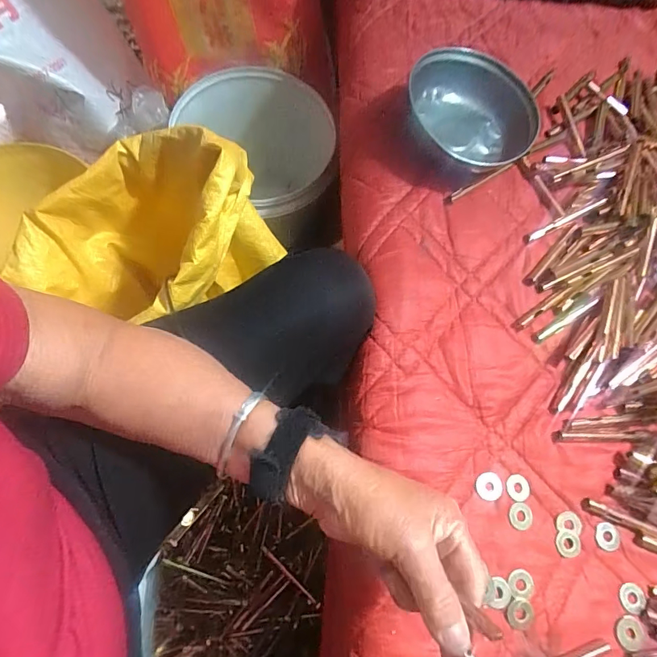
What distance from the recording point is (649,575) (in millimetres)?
353

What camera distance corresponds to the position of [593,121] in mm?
495

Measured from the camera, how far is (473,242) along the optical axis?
431 mm

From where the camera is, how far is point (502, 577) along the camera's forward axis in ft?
1.113

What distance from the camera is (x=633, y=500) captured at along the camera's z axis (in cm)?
35.9

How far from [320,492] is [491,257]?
0.295 metres

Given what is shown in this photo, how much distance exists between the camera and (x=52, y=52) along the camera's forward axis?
2.407 ft

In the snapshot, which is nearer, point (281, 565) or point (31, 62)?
point (281, 565)

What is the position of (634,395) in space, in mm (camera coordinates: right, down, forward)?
(282, 62, 387)

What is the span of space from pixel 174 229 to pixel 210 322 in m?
0.289

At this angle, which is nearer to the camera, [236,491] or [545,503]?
[545,503]

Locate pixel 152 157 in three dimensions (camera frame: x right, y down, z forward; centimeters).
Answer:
(-21.2, -20.6, 50.6)

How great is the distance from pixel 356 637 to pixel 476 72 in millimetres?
554

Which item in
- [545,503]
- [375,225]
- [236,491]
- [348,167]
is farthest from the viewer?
[236,491]

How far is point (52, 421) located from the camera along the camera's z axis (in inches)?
12.96

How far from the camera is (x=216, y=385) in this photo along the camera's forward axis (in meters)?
0.303

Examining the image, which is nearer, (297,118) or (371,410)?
(371,410)

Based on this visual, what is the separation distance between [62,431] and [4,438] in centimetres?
10.2

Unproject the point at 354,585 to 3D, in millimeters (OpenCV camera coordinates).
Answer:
(21, 208, 340)

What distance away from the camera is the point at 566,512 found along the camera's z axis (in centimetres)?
36.2

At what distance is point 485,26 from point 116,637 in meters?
0.745

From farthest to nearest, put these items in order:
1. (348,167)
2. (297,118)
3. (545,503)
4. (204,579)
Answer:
(297,118), (204,579), (348,167), (545,503)

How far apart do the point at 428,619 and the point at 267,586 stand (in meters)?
0.416
